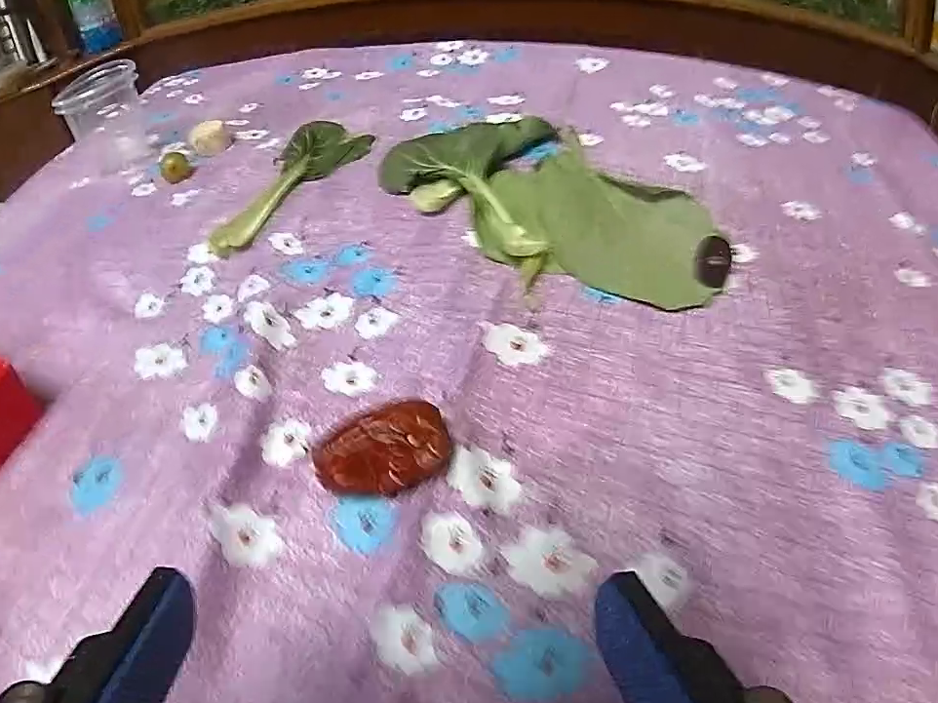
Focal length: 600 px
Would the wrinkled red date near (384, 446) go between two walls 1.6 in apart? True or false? True
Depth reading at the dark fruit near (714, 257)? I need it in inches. 9 in
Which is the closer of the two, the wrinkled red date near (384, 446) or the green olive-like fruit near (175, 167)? The wrinkled red date
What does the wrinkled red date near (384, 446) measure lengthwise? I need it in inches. 2 in
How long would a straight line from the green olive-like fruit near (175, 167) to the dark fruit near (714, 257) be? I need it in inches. 14 in
